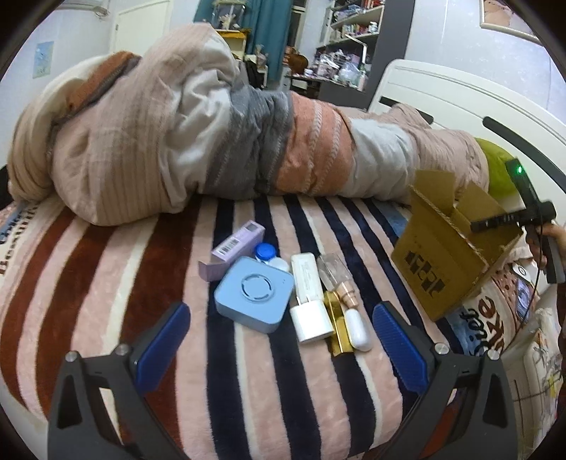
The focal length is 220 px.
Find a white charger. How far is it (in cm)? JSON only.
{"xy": [311, 318], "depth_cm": 23.5}
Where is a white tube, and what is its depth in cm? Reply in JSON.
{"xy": [306, 272], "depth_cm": 30.1}
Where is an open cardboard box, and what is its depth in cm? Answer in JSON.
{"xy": [439, 265], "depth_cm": 24.9}
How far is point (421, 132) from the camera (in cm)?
42.0
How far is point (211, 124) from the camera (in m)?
0.256
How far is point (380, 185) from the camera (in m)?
0.429
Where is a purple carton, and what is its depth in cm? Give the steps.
Pixel: (238, 244)
Opposite edges: (200, 277), (264, 227)
Size in the image = sqrt((264 - 200)^2 + (277 - 227)^2) = 81 px
Actual size: about 11.4 cm
Depth = focal length * actual size / size in the image = 220 * 11.4 / 81 = 31.0 cm
